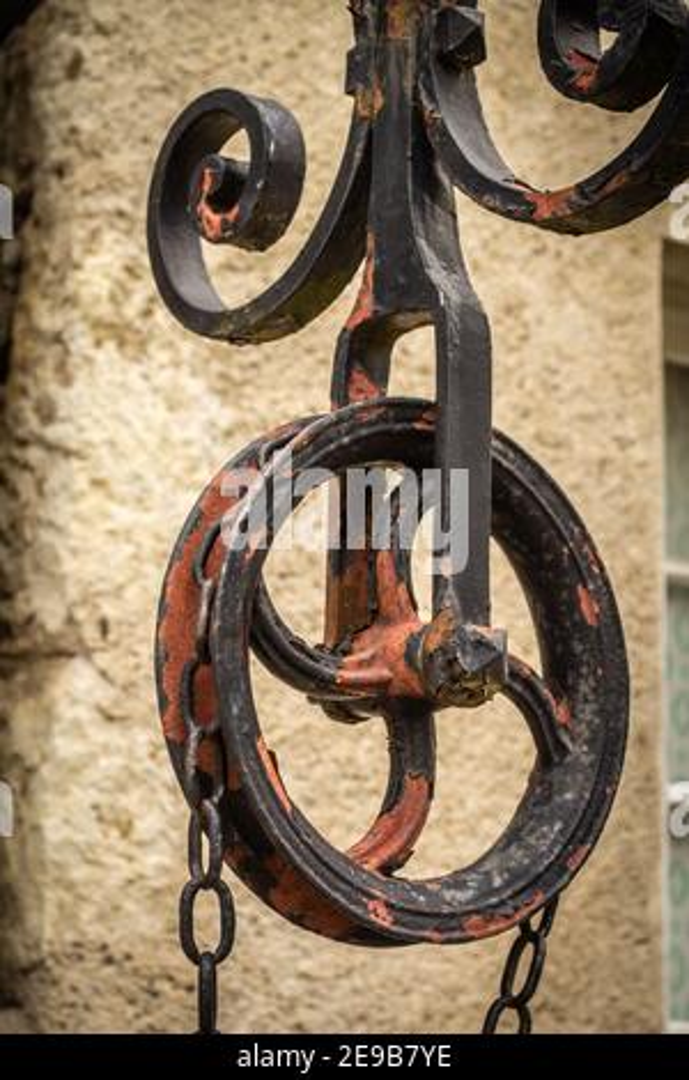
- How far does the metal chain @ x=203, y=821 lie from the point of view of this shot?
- Roughly 125.1 centimeters
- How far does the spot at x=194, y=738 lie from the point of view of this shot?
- Roughly 126.0 centimeters
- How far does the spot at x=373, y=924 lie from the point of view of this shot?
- Roughly 125.8 centimeters
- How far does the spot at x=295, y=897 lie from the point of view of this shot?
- Roughly 127.2 centimeters
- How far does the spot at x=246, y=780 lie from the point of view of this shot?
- Roughly 124.6 centimeters
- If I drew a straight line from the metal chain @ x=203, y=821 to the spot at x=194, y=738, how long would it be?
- Roughly 4.0 centimeters
